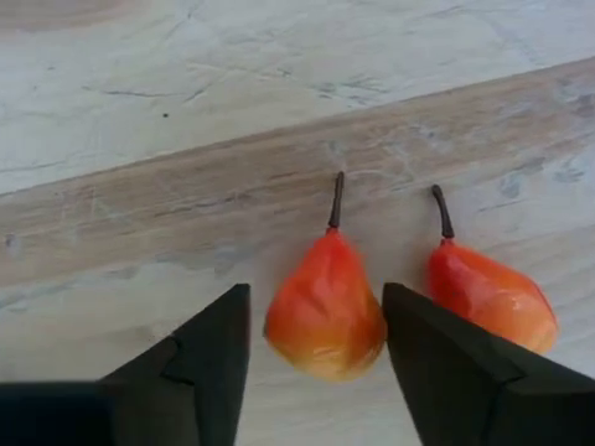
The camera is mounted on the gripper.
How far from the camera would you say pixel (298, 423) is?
Approximately 5 in.

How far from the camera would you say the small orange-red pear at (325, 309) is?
Approximately 4 in.

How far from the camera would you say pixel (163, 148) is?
Approximately 4 in.

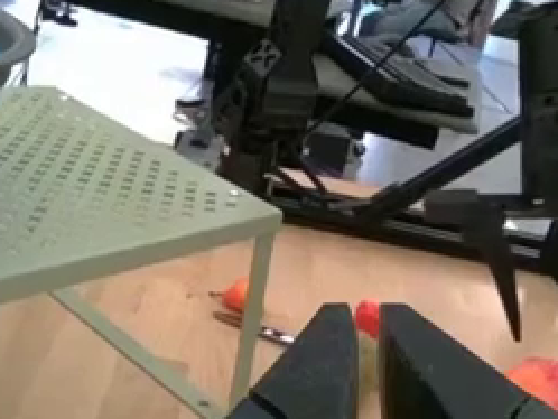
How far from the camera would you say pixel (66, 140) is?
Approximately 17 in.

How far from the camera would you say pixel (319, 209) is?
Approximately 31 in.

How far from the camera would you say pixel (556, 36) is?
Approximately 17 in.

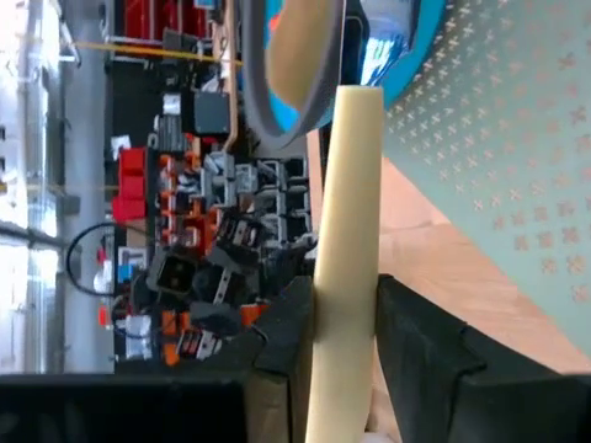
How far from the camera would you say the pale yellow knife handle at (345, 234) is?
Approximately 4 in.

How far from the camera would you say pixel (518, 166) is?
Approximately 7 in.

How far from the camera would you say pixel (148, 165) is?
Approximately 84 in.

